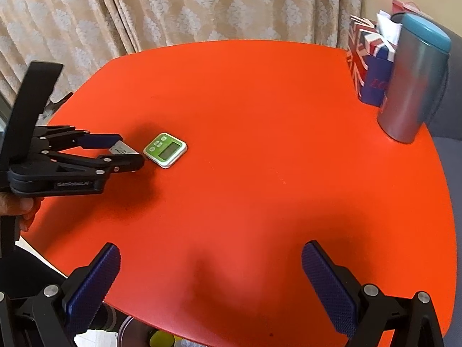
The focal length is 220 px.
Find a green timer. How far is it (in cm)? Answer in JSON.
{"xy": [165, 148], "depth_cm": 25.7}
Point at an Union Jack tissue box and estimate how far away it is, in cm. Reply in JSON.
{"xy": [371, 53], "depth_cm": 18.5}
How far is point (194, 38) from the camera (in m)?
1.048
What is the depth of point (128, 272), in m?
0.188
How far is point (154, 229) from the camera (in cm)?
20.8
